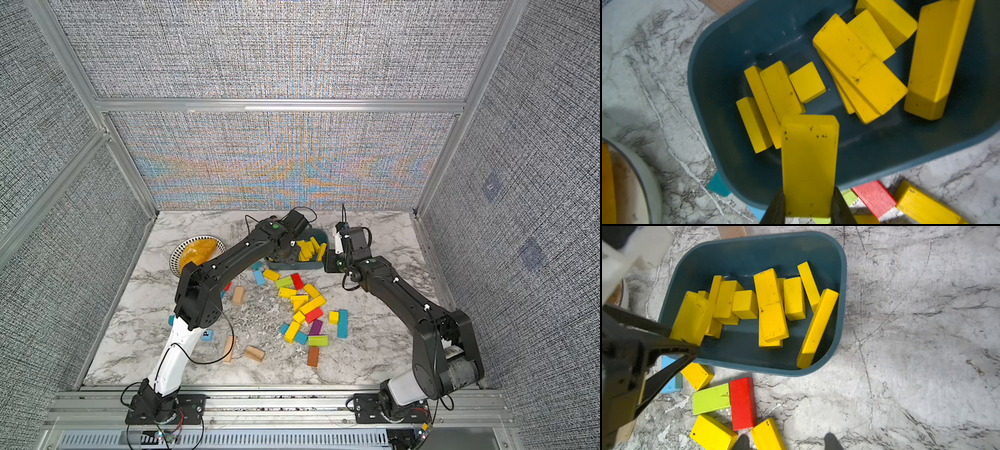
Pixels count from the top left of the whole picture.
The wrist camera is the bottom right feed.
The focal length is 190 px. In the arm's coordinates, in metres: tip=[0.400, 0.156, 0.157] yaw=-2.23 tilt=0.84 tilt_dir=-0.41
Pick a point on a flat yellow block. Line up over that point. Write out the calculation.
Flat yellow block: at (690, 318)
Where the gripper would land: (818, 427)
Gap right in the image ~ -0.106 m
Gap up in the image ~ 0.095 m
Image right, in the arm's axes = (cos(yaw), sin(yaw)) = (cos(-2.23), sin(-2.23)) = (-0.612, -0.790)
Image up, in the arm's axes = (-sin(yaw), cos(yaw)) = (0.790, -0.612)
Move = gap right * image right + gap up * image up = -0.106 * (-0.612, -0.790) + 0.095 * (0.790, -0.612) = (0.140, 0.026) m
Target = tip + move = (0.400, 0.156) + (0.140, 0.026) = (0.540, 0.182) m
Length of the move = sqrt(0.140**2 + 0.026**2) = 0.142 m
Already lined up (within 0.02 m)? 0.142 >= 0.02, so no
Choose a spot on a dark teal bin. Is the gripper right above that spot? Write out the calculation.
Dark teal bin: at (758, 246)
Where the gripper would land: (818, 427)
Gap right in the image ~ -0.064 m
Gap up in the image ~ 0.217 m
Image right, in the arm's axes = (cos(yaw), sin(yaw)) = (cos(-2.23), sin(-2.23)) = (-0.612, -0.790)
Image up, in the arm's axes = (-sin(yaw), cos(yaw)) = (0.790, -0.612)
Move = gap right * image right + gap up * image up = -0.064 * (-0.612, -0.790) + 0.217 * (0.790, -0.612) = (0.211, -0.082) m
Target = tip + move = (0.400, 0.156) + (0.211, -0.082) = (0.611, 0.074) m
Length of the move = sqrt(0.211**2 + (-0.082)**2) = 0.226 m
Lined up (within 0.02 m)? 0.226 >= 0.02, so no
